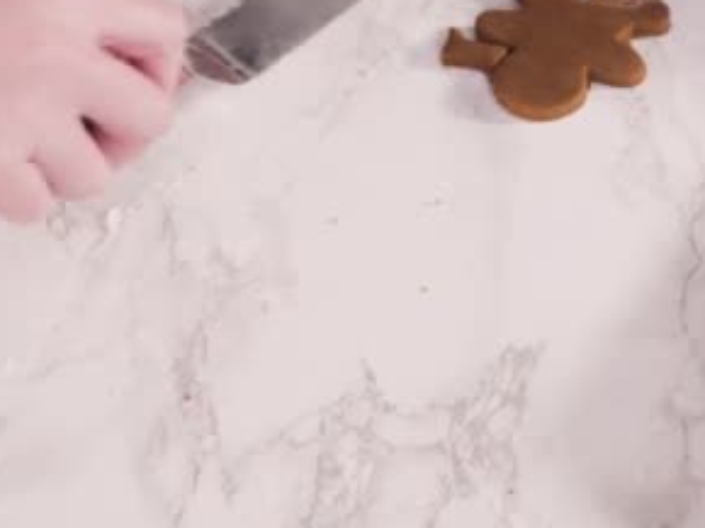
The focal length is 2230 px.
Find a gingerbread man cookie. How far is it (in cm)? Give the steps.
Position in the image: (557, 42)
Opposite edges: (446, 64), (669, 18)
Apparent span = √((669 − 446)² + (64 − 18)²) = 228 px
Real span ≈ 7.1 cm
Depth = focal length × real span ÷ apparent span = 2230 × 7.1 ÷ 228 = 69.4 cm
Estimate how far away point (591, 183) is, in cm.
67.2
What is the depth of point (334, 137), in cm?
68.0
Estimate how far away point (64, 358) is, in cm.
63.3
